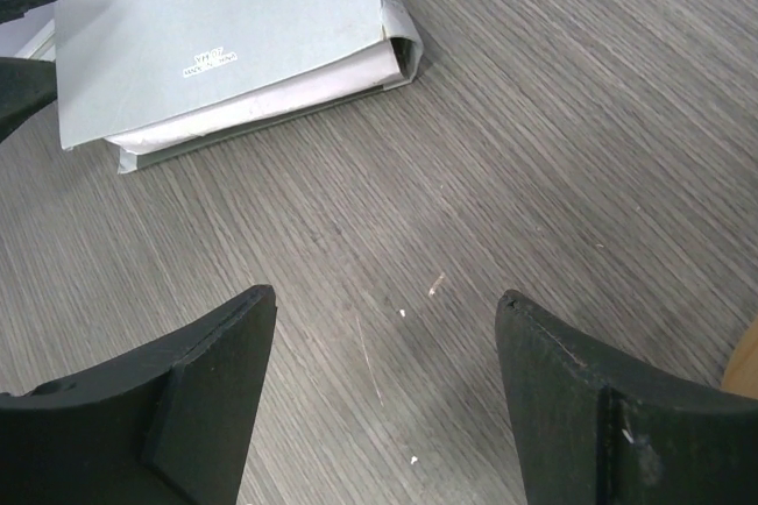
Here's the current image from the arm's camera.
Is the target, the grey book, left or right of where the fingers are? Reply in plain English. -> Left!
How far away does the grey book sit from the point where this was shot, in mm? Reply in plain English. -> 212 mm or so.
